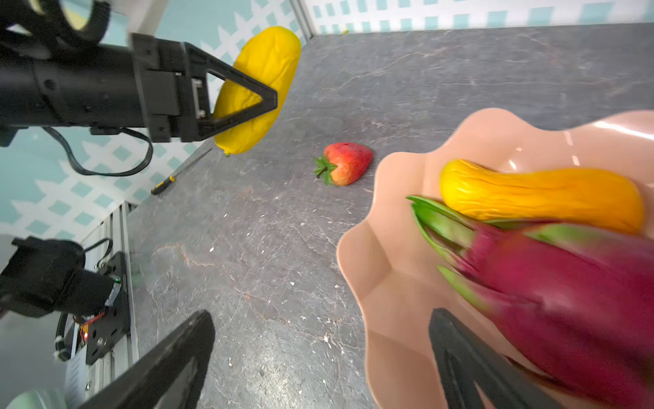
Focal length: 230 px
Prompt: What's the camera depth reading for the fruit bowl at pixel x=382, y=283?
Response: Approximately 0.200 meters.

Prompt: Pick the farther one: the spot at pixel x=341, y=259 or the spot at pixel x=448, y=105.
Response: The spot at pixel x=448, y=105.

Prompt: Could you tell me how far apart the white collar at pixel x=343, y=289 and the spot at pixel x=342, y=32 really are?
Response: There isn't a white collar in this view.

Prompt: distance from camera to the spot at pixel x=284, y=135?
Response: Approximately 0.469 meters.

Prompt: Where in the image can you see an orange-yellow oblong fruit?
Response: x=542, y=198

